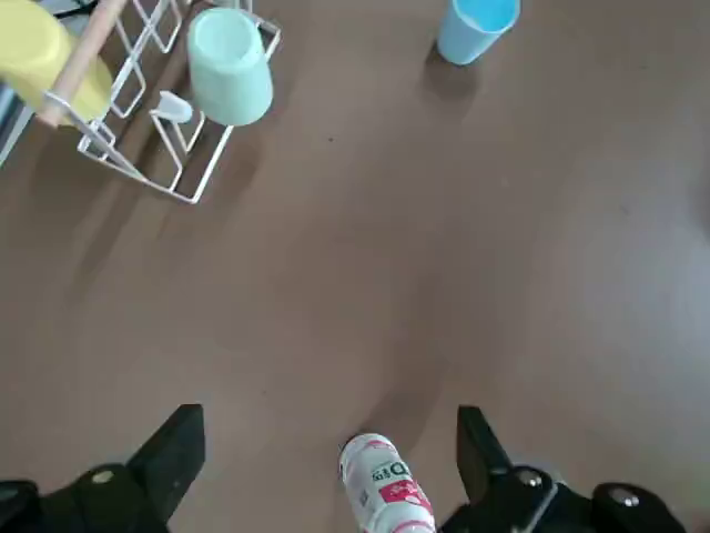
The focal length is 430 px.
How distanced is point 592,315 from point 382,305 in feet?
0.911

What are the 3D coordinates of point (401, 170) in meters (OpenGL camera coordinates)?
(0.053, 0.124, -0.521)

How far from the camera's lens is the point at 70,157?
1.514 ft

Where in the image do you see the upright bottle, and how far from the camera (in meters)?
(382, 488), 0.366 meters

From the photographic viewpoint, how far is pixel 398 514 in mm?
331

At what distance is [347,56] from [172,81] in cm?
20.7

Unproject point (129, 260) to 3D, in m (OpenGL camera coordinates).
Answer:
(-0.246, 0.013, -0.463)

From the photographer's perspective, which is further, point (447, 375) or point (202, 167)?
point (447, 375)

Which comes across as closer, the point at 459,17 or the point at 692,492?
the point at 459,17

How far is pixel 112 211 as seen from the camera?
464 mm

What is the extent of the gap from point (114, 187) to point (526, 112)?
1.657ft

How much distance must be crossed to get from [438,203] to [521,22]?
0.907 ft

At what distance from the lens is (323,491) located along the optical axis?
0.479 m

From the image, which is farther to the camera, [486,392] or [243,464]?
[486,392]

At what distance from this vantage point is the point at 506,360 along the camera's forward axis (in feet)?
1.724

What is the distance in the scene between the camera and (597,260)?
55.7 centimetres

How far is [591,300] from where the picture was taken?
21.68 inches

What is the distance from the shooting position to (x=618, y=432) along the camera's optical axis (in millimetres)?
543
